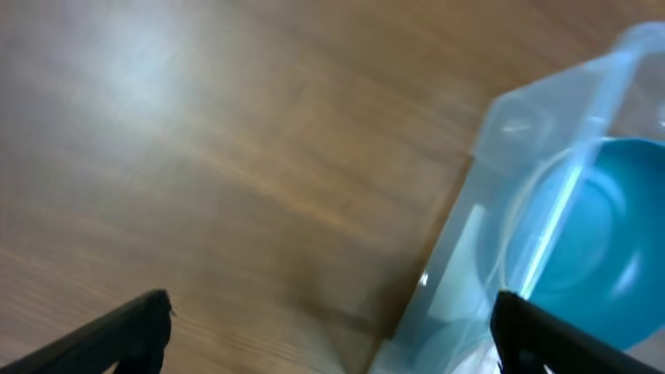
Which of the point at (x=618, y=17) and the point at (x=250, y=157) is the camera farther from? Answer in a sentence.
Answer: It would be the point at (x=618, y=17).
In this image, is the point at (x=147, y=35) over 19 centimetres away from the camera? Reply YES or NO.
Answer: YES.
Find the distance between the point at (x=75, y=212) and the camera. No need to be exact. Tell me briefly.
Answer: 27 centimetres.
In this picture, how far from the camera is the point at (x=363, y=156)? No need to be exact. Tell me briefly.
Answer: 31 centimetres from the camera.
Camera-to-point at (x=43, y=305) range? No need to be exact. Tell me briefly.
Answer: Approximately 27 centimetres.
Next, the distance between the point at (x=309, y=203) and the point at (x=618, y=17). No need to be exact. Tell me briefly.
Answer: Around 38 centimetres.
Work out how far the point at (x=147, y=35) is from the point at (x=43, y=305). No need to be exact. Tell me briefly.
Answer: About 23 centimetres, straight-line.
